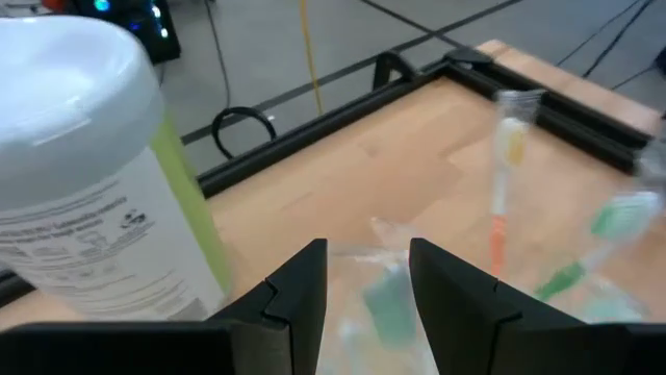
Looking at this photo, what's the depth of pixel (616, 294)?
[A] 60 centimetres
[B] 31 centimetres
Answer:
B
Find the distance between pixel (347, 79) and pixel (412, 38).
[A] 11 centimetres
[B] 75 centimetres
[C] 21 centimetres
[D] 39 centimetres
Answer:
B
Estimate the camera's range to pixel (260, 205).
[A] 64 centimetres
[B] 11 centimetres
[C] 20 centimetres
[D] 36 centimetres
Answer:
D
does pixel (246, 163) sit further than 20 centimetres away from the lens
[A] No
[B] Yes
Answer:
B
Which one is farther, camera-wise: pixel (412, 38) or pixel (20, 315)?
[A] pixel (412, 38)
[B] pixel (20, 315)
Answer:
A
what depth is pixel (347, 79) at
[A] 202 centimetres
[B] 130 centimetres
Answer:
A
Compute the depth of pixel (641, 280) in camera coordinates.
[A] 19 centimetres
[B] 52 centimetres
[C] 32 centimetres
Answer:
C
